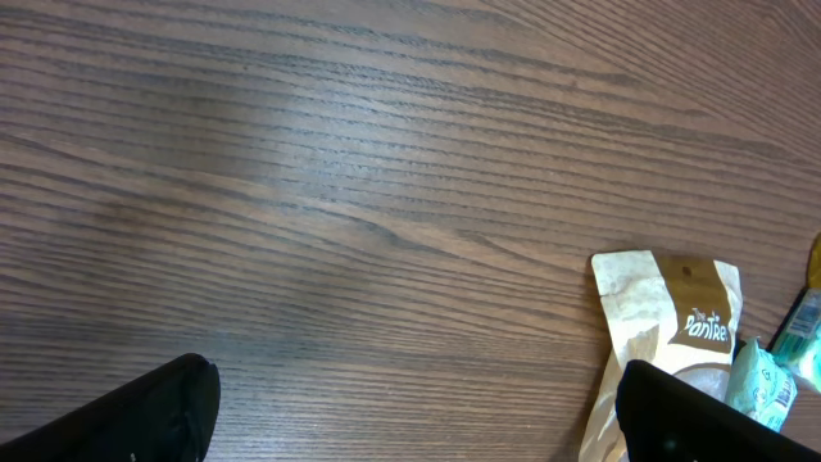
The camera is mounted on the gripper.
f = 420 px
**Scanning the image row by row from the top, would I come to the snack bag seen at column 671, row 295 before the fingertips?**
Yes.

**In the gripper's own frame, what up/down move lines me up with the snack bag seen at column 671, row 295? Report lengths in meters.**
It's 0.077 m down in the gripper's frame.

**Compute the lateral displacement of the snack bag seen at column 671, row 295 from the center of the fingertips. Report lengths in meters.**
Approximately 0.163 m to the right.

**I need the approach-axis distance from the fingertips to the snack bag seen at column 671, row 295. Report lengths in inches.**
About 5.7 in, forward only.

